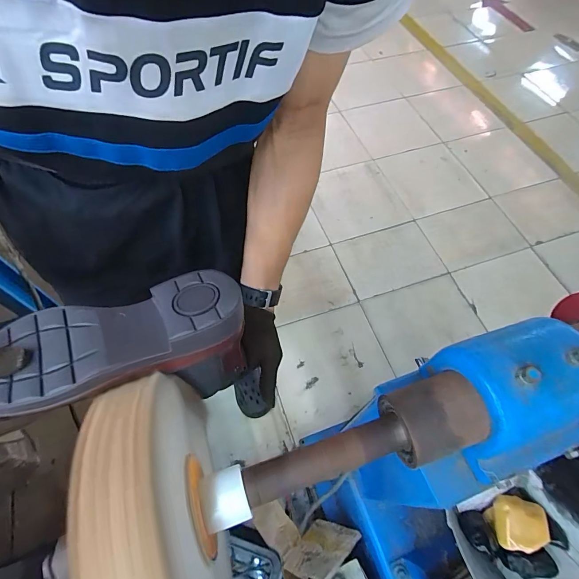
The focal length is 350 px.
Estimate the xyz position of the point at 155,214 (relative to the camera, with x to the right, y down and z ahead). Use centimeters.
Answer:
(-14.4, -8.1, 37.9)

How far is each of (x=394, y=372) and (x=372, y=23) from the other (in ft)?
3.623

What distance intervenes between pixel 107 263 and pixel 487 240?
1469 millimetres

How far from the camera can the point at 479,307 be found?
132.7 centimetres

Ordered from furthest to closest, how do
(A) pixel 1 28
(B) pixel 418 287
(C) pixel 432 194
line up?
1. (C) pixel 432 194
2. (B) pixel 418 287
3. (A) pixel 1 28

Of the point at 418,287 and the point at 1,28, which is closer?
the point at 1,28

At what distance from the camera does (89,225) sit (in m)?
0.377

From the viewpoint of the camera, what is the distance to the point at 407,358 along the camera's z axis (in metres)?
1.217

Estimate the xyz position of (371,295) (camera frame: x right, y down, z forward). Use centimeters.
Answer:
(31.6, 2.5, 136.2)

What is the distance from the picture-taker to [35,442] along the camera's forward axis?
3.527ft

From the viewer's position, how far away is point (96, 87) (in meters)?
0.193

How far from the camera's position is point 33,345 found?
30.6 cm

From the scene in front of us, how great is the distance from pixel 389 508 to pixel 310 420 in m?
0.442

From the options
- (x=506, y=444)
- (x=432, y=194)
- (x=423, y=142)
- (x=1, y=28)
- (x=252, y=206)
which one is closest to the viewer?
(x=1, y=28)

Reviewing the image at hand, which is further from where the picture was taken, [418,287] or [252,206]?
[418,287]

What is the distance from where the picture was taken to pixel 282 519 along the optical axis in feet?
2.712

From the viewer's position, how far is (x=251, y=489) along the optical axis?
32.2 cm

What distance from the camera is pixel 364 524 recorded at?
72.3 centimetres

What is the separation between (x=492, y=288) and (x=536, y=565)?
109.9 centimetres

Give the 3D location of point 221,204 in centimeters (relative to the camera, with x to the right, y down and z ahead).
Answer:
(-7.8, -9.7, 40.2)

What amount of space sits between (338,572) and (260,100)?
811 mm

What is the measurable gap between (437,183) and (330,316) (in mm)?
880
